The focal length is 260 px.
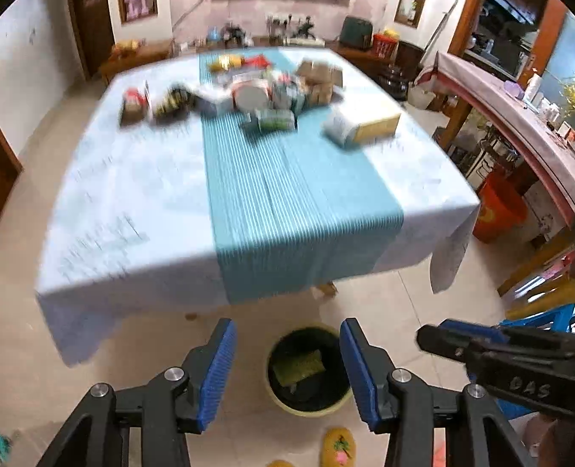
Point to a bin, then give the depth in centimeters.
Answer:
(286, 406), 48.9 centimeters

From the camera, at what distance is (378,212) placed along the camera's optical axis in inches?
11.64

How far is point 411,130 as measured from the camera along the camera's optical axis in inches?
16.76

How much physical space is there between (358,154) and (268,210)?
0.17 m

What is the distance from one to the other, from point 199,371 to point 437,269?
50.7 centimetres

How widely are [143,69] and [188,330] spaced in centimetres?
82.4

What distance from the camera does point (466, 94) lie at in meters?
0.86

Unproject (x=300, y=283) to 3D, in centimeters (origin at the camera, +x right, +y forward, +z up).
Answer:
(1.8, 34.9, -6.8)

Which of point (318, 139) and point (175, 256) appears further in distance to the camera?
point (318, 139)

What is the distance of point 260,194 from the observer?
0.29 metres

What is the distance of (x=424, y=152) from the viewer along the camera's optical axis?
0.39 m

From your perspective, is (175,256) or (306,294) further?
(306,294)

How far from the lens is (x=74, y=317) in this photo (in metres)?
0.24

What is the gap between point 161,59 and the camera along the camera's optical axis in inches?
48.44

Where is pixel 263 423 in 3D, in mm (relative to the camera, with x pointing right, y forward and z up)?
(-74, 643, -575)

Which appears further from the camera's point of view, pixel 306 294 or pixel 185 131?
pixel 306 294

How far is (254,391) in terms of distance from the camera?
701 millimetres

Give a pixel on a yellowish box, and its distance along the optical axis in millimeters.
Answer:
[300, 367], 689 millimeters

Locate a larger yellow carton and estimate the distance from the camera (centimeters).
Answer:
[364, 127], 35.1 centimeters

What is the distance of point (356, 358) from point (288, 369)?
0.69 metres

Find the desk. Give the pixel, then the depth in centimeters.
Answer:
(149, 201), 27.7 centimeters
